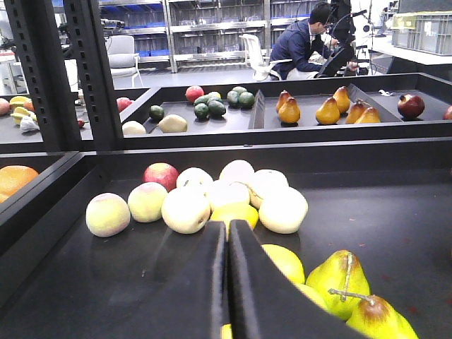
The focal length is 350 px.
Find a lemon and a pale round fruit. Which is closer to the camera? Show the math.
Lemon: pixel (286, 260), depth ≈ 45.5 cm
Pale round fruit: pixel (107, 210), depth ≈ 61.6 cm
Depths: 45.5 < 61.6
Closer: lemon
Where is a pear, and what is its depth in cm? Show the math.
Position in the image: (327, 114)
Edge pixels: (321, 105), (337, 121)
Apparent span = √((337 - 321)² + (121 - 105)²) = 23 px
Physical span ≈ 7.3 cm
Distance from the camera = focal length · physical span / apparent span = 350 · 7.3 / 23 = 111.1 cm
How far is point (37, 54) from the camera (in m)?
0.810
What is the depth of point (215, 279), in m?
0.080
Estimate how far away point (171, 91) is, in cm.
158.7
